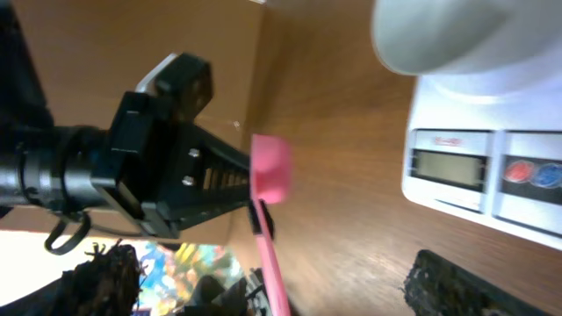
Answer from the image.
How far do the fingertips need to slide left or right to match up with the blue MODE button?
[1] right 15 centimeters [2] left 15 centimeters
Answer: [1] right 15 centimeters
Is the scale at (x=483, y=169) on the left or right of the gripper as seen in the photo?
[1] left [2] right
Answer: [2] right
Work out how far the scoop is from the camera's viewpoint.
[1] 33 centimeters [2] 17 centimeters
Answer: [2] 17 centimeters
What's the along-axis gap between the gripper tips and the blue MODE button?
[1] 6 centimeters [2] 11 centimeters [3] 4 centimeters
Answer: [1] 6 centimeters
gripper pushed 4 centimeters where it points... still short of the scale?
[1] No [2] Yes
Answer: [2] Yes
